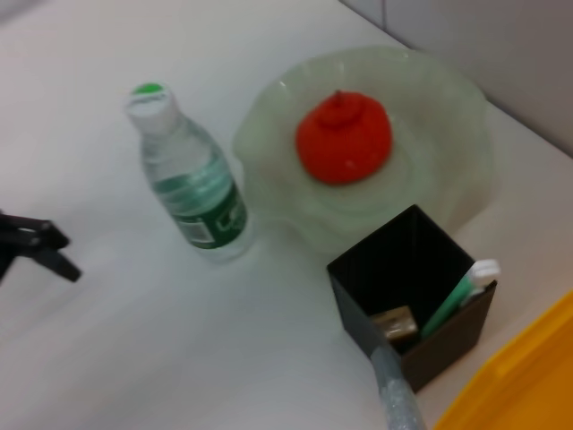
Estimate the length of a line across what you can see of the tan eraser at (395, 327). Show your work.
Actual size ≈ 2.3 cm
Edges: (390, 310), (400, 340)
Size in pixels = sqrt((400 - 390)^2 + (340 - 310)^2) = 32 px
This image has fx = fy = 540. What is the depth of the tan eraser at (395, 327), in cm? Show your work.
Distance = focal length * actual size / size in pixels = 540 * 2.3 / 32 = 38.8 cm
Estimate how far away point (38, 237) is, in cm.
37.9
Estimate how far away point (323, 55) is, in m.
0.522
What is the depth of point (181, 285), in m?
0.475
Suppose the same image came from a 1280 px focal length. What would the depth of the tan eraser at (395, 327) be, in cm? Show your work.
Distance = focal length * actual size / size in pixels = 1280 * 2.3 / 32 = 92.0 cm
